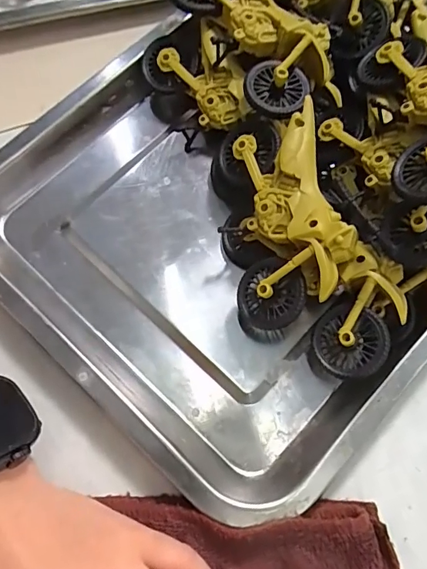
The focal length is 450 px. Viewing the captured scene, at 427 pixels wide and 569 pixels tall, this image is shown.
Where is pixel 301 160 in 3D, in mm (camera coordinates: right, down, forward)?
(46, -66, 236)

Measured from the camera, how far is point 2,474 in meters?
0.199

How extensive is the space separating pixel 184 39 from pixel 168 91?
0.150 ft

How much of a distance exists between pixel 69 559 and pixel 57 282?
14.5cm

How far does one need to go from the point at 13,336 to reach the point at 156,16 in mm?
241

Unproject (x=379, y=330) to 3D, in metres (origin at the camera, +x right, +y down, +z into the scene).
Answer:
(0.089, 0.025, 0.237)

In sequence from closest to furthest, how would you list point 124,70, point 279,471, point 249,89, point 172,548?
point 172,548
point 279,471
point 249,89
point 124,70

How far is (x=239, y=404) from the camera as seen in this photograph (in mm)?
246

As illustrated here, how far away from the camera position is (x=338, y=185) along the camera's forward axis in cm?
25.8

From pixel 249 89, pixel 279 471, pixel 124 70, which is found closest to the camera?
pixel 279 471

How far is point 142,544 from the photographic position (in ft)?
0.655

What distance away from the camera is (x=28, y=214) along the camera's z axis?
11.06 inches

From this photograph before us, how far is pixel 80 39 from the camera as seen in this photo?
327 millimetres

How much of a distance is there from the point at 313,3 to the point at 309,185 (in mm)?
140

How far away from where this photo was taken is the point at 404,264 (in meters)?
0.229

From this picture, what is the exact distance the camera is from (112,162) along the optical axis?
29.4 centimetres

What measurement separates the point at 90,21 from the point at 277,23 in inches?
5.49

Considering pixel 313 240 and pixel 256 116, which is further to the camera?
pixel 256 116

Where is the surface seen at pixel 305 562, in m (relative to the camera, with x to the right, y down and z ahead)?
(0.043, 0.131, 0.207)

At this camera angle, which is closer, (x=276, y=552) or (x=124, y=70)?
(x=276, y=552)

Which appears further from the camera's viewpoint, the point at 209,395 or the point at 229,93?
the point at 229,93

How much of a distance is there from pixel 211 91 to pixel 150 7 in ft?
0.324

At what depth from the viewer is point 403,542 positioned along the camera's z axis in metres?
0.223
